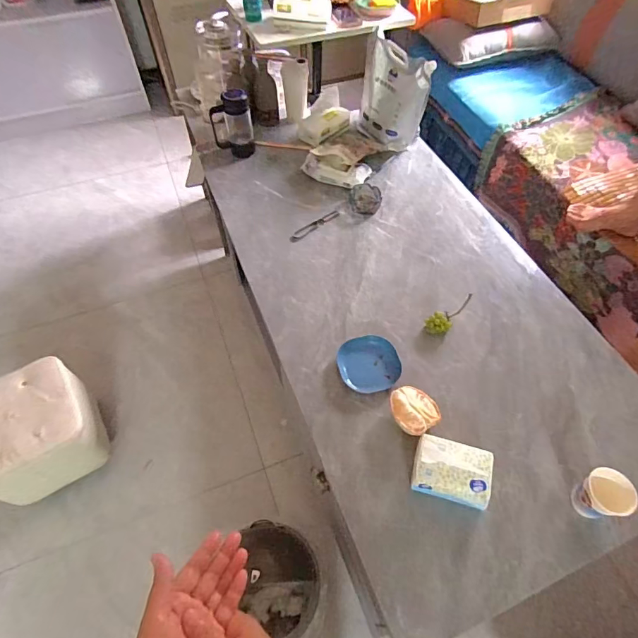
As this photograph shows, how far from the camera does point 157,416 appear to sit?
4.346 feet

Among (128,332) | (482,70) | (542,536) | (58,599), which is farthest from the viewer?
(482,70)

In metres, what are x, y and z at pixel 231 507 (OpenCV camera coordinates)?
(-0.250, 0.541, 1.213)

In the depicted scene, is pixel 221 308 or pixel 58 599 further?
pixel 221 308

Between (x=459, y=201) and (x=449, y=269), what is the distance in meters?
0.271

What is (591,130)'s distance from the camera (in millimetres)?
1484

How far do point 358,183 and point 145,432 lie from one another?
97.8cm

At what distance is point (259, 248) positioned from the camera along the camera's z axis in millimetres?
1099

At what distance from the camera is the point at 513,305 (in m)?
0.999

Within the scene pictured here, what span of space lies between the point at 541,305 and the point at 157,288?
4.555ft

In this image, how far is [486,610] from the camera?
2.178ft

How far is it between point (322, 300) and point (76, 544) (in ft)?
3.100

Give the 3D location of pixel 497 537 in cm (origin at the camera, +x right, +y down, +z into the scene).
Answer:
(30.6, 37.3, 71.9)

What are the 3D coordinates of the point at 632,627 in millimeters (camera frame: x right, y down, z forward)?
(798, 783, 1068)

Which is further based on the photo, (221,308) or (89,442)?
(221,308)

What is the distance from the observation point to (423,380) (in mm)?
881

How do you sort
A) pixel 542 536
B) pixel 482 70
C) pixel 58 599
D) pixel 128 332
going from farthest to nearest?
pixel 482 70
pixel 128 332
pixel 58 599
pixel 542 536

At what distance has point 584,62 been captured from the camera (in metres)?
1.683

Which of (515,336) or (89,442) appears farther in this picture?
(89,442)

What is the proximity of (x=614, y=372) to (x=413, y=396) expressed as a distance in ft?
1.482

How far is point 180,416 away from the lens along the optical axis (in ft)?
4.371

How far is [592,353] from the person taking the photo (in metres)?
0.923

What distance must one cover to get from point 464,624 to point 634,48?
6.255 feet
